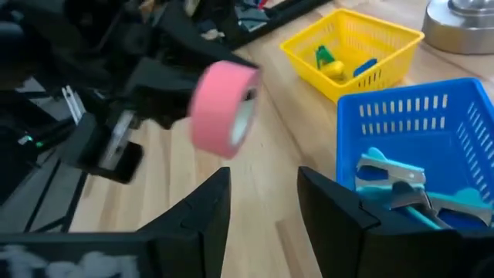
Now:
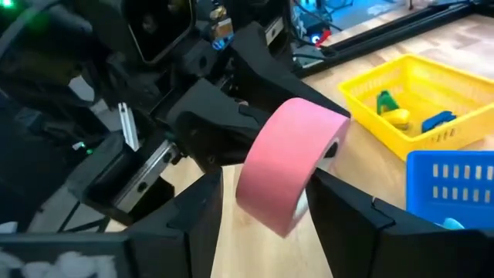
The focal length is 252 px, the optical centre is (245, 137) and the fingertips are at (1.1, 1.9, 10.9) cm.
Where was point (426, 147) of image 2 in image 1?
[354, 91]
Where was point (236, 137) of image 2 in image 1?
[182, 97]
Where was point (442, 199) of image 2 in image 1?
[370, 135]
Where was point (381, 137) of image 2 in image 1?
[321, 89]
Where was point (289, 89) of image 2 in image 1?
[213, 54]
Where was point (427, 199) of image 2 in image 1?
[357, 137]
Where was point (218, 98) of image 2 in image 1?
[160, 69]
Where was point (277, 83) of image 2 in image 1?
[203, 50]
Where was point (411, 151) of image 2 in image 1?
[341, 96]
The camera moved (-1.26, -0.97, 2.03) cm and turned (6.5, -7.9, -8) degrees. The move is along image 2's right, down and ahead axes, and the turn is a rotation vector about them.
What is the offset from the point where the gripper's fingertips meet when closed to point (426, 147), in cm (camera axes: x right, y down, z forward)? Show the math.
Same point in image 1: (354, 91)
Lens distortion: small
Corrected for the turn = (354, 91) rotated by (-6.5, 7.9, 8) degrees = (400, 137)
Parallax in x = 400 − 426 = -26 px
Pixels from centre = 400 − 245 = 155 px
Depth = (focal length × move right − pixels from centre × move ahead) ÷ parallax = (252 × (-1.26) − 155 × 2.03) ÷ (-26) = (-317.52 − 314.65) ÷ (-26) = -632.17 ÷ (-26) = 24.3 cm
Right of the camera ≈ 17.7 cm
Down from the camera ≈ 0.9 cm
From the fingertips = (right, down, depth) − fingertips = (17.7, 0.9, 24.3) − (1.1, 1.9, 10.9) = (16.6, -1.0, 13.4) cm
Between the fingers? no
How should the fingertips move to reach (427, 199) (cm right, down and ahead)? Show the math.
Same point in image 1: (357, 137)
Lens distortion: small
Corrected for the turn = (357, 137) rotated by (-6.5, 7.9, 8) degrees = (400, 186)
Parallax in x = 400 − 427 = -27 px
Pixels from centre = 400 − 245 = 155 px
Depth = (focal length × move right − pixels from centre × move ahead) ÷ parallax = (252 × (-1.26) − 155 × 2.03) ÷ (-27) = (-317.52 − 314.65) ÷ (-27) = -632.17 ÷ (-27) = 23.4 cm
Right of the camera ≈ 17.1 cm
Down from the camera ≈ 5.8 cm
From the fingertips = (right, down, depth) − fingertips = (17.1, 5.8, 23.4) − (1.1, 1.9, 10.9) = (16.0, 3.9, 12.5) cm
Between the fingers? no
